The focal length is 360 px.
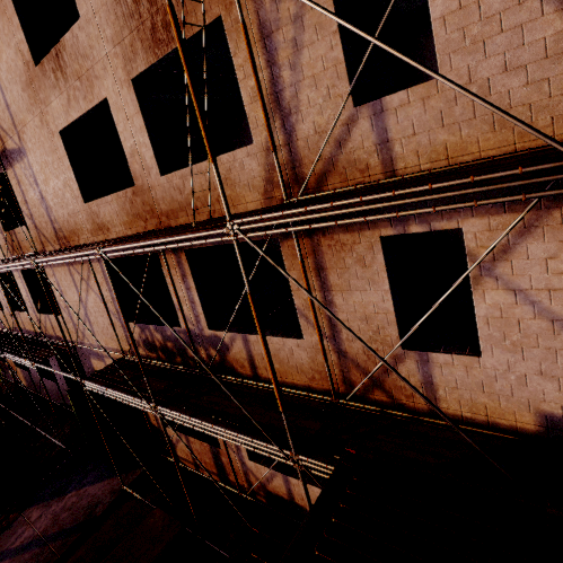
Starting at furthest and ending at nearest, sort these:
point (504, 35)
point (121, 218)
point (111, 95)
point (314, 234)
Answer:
1. point (121, 218)
2. point (111, 95)
3. point (314, 234)
4. point (504, 35)

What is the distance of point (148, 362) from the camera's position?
11.3 metres

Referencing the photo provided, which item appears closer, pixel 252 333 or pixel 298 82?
pixel 298 82

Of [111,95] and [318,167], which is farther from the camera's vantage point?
[111,95]

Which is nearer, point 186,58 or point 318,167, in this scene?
point 186,58

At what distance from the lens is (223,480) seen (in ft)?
38.4

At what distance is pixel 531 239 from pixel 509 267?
0.45 metres

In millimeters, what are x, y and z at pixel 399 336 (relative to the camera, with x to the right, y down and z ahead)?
(1967, 907, 6348)

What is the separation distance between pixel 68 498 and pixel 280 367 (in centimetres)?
1003

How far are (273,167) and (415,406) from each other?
491cm

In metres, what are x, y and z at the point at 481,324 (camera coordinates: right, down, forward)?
(2.86, 0.60, 5.53)

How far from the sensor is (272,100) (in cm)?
590

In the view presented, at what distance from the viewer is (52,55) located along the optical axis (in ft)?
28.7

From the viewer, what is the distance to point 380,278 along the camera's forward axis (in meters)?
6.10

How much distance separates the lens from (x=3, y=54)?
1006cm

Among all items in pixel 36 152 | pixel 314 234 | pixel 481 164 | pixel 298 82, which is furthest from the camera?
pixel 36 152

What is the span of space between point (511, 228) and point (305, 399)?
490 centimetres

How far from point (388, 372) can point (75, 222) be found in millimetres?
10417

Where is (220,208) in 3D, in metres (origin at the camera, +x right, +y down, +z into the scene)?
(-1.31, -1.57, 7.48)

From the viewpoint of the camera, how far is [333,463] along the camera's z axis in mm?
6008

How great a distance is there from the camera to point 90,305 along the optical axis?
12782mm

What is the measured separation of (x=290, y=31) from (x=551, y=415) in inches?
266

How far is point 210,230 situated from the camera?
5.43 m
